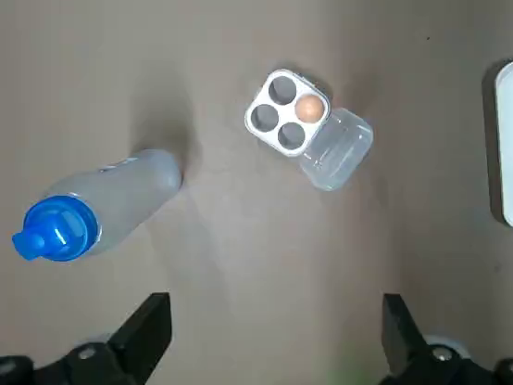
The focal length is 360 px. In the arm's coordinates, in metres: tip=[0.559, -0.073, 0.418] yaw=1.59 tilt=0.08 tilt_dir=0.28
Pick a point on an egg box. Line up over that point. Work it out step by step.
Egg box: at (286, 114)
Going straight down, the gripper lands at: (291, 161)
Error right in the picture ≈ -0.007 m
Error up in the picture ≈ 0.073 m
Picture right, in the arm's axes = (cos(yaw), sin(yaw)) = (cos(1.59), sin(1.59)) = (-0.019, 1.000)
Picture up, in the arm's axes = (-sin(yaw), cos(yaw)) = (-1.000, -0.019)
Move = error right × picture right + error up × picture up = -0.007 × (-0.019, 1.000) + 0.073 × (-1.000, -0.019) = (-0.073, -0.008) m
Goal = tip + move = (0.559, -0.073) + (-0.073, -0.008) = (0.486, -0.081) m
Distance to move = √((-0.073)² + (-0.008)²) = 0.073 m
Lined up before moving (within 0.02 m)? 0.073 ≥ 0.02, so no
